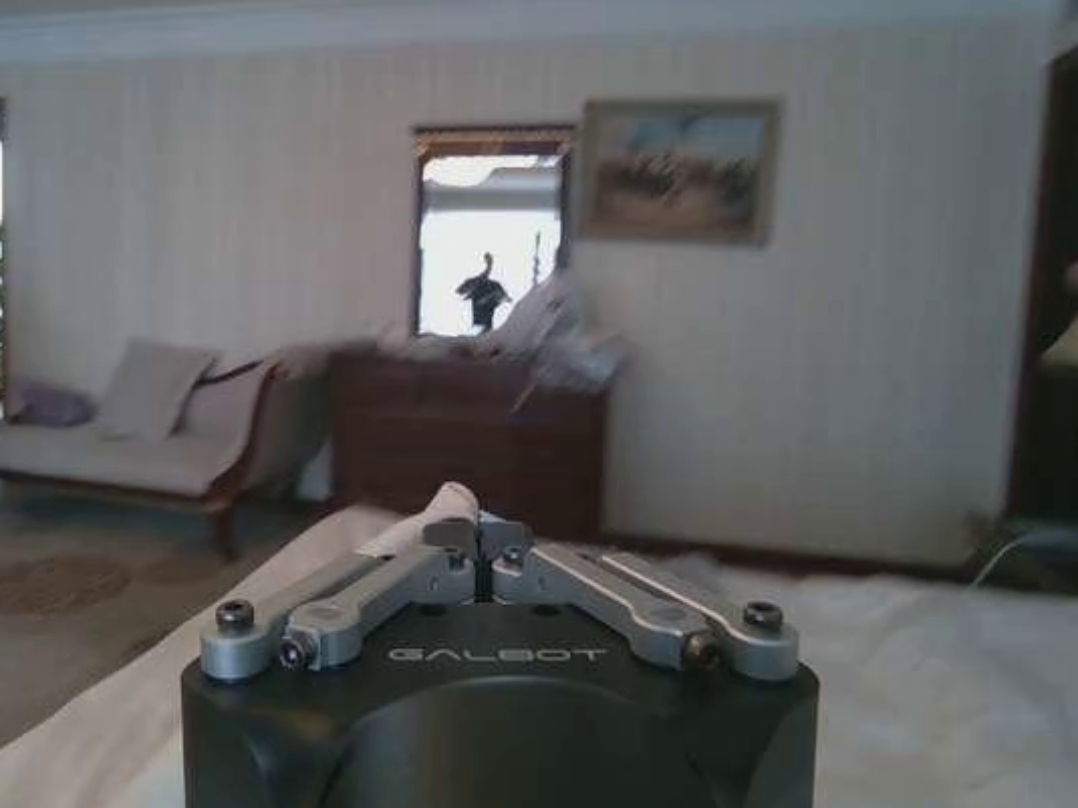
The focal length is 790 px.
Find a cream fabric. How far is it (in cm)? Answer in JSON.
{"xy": [148, 389], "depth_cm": 384.2}
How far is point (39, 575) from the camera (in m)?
2.969
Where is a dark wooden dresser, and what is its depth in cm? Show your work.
Location: (416, 424)
Endpoints: (333, 435), (604, 455)
Size in pixels = √((604 - 333)² + (455 - 435)²) = 272 px
Real size ≈ 111.6 cm
Depth = focal length × real size / size in pixels = 790 × 111.6 / 272 = 324.1 cm
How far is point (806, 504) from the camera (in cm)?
332.6
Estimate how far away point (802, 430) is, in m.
3.312
